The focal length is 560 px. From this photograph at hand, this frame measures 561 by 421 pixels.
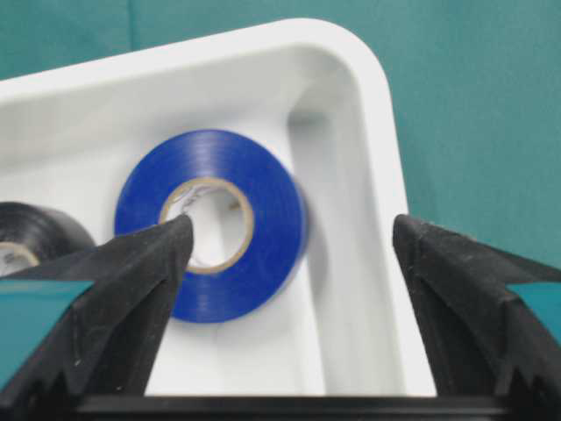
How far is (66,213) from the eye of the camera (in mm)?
245

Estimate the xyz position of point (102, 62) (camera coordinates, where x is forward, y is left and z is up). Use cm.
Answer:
(20.3, 6.2, 5.2)

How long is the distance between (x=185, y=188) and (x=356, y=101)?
0.071 m

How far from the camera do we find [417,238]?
140 millimetres

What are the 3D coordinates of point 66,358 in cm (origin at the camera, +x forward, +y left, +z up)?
(9.1, 3.4, -2.5)

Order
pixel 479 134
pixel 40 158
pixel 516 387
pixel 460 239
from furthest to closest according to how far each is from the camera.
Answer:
pixel 40 158 → pixel 479 134 → pixel 460 239 → pixel 516 387

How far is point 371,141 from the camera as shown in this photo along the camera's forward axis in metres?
0.182

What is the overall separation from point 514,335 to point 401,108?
0.143m

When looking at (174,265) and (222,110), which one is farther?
(222,110)

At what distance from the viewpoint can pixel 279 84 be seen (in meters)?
0.210

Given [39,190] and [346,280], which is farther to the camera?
[39,190]

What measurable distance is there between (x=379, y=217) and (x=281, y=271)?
44 millimetres

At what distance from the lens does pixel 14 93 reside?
208 mm

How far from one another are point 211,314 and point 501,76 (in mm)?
144

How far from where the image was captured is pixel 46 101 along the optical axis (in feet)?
0.686

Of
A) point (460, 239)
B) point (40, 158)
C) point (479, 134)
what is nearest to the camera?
point (460, 239)

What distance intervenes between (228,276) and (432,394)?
0.081 meters

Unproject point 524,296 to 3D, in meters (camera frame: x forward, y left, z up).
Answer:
(0.098, -0.045, -0.016)

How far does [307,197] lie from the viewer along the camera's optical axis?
0.226m

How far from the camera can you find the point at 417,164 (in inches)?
8.62

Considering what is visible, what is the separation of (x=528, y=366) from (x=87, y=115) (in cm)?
18.5

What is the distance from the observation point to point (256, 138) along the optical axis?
0.762 feet

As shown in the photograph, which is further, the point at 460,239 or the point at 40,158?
the point at 40,158
